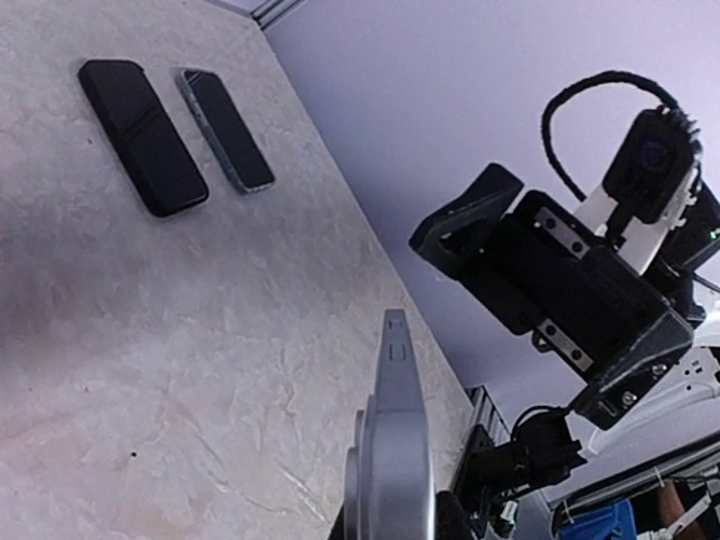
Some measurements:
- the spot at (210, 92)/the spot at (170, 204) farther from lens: the spot at (210, 92)
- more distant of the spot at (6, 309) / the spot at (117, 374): the spot at (117, 374)
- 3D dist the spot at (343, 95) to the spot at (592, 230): 63.9 cm
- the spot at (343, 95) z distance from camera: 82.1 cm
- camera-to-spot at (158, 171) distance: 39.4 cm
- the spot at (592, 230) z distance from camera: 26.1 cm
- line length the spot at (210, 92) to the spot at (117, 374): 34.0 cm
